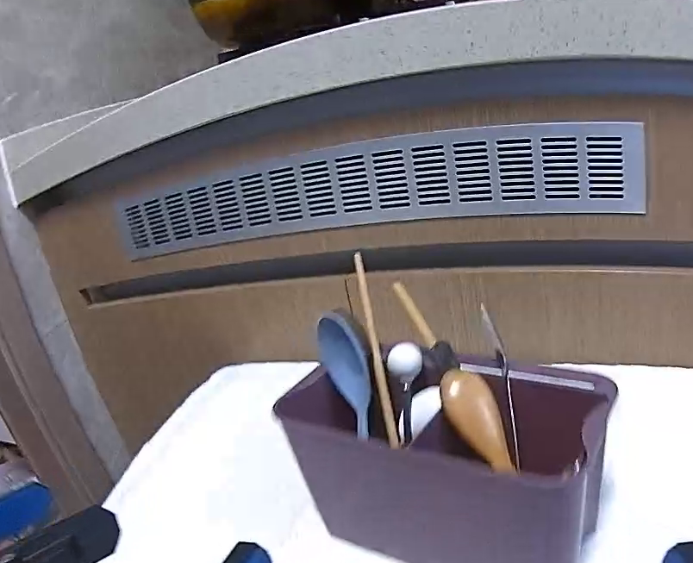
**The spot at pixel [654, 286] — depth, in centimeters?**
around 41.0 cm

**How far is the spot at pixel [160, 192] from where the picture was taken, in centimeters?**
around 59.4 cm

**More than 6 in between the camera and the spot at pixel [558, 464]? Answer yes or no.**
yes

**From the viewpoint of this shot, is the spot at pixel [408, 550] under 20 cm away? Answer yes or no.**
no

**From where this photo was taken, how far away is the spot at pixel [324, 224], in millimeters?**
around 524 mm

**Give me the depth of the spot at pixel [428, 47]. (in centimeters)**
around 39.8 cm

